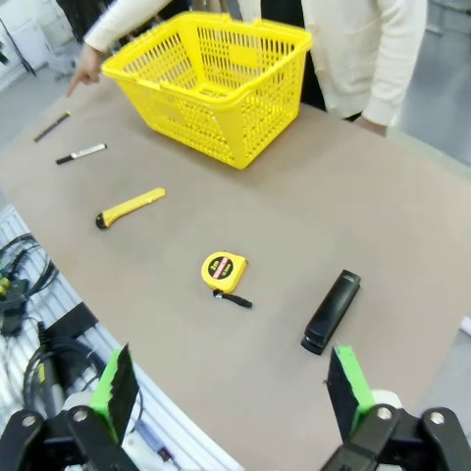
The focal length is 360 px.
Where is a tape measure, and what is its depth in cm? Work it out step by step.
Pixel: (224, 267)
Edges: (222, 252), (227, 299)
Size in pixels = sqrt((227 - 222)^2 + (299 - 252)^2) = 47 px
Actual size ≈ 7.2 cm
Distance from the camera = focal length * actual size / size in pixels = 360 * 7.2 / 47 = 55.1 cm
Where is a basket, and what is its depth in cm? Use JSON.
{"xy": [211, 80], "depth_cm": 79.5}
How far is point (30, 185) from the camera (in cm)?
77.7
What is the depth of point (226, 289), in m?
0.514
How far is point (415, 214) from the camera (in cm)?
53.2
